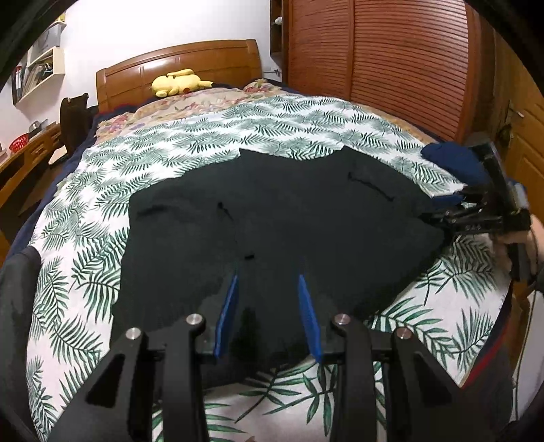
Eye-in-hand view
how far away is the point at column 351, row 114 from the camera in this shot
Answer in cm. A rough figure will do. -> 66
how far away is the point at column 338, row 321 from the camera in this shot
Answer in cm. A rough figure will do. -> 8
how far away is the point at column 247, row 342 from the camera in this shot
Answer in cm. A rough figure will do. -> 13
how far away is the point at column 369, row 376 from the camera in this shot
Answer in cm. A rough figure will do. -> 5
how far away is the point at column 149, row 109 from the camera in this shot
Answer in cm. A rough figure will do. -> 108
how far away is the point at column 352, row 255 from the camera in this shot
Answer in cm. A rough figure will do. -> 19
